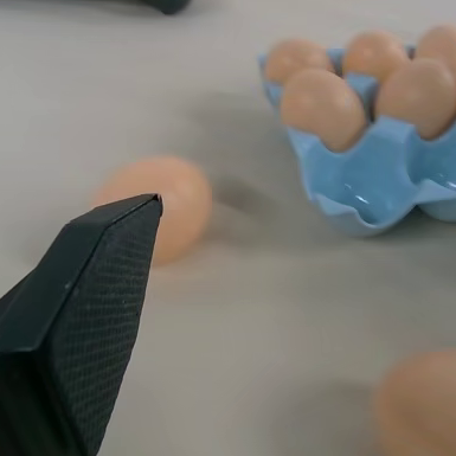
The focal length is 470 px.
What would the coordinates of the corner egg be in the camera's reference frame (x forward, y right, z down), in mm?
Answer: (213, 15, -35)
